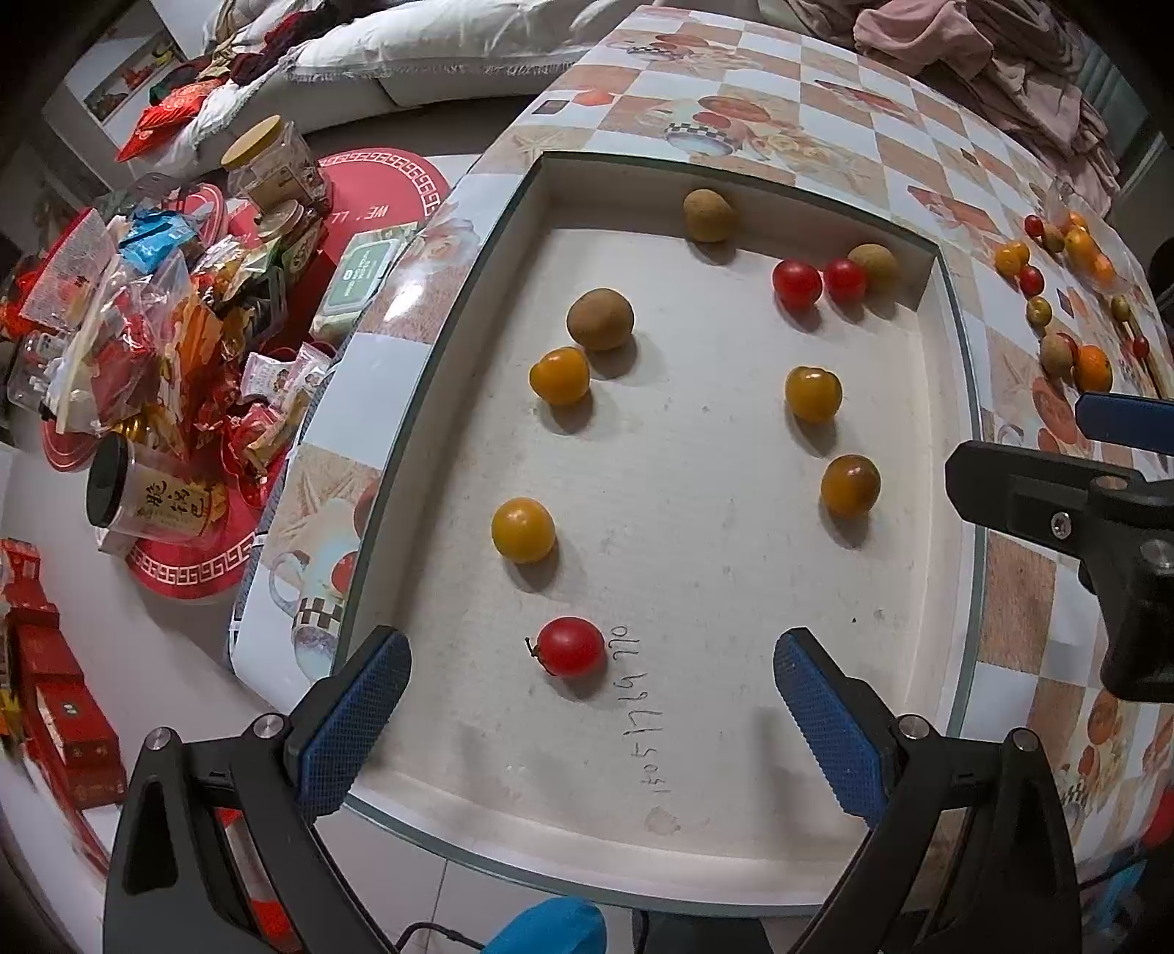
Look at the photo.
Query: Suppose someone exchanges the positions of the yellow tomato at <560, 375> and the darker amber tomato at <850, 485>; where would the darker amber tomato at <850, 485> sit relative to the yellow tomato at <560, 375> in the photo, left or right?
[1] right [2] left
Result: 2
Query: Drawing a vertical divider line midway between the yellow tomato at <560, 375> and the darker amber tomato at <850, 485>, which side of it is the darker amber tomato at <850, 485> on, right or left?
[1] left [2] right
Result: 2
Query: A scanner reads this picture one horizontal line at a time, beginning with the bottom line. Which of the darker amber tomato at <850, 485> or the single longan at <709, 216> does it reach first?
[1] the darker amber tomato [2] the single longan
Result: 1
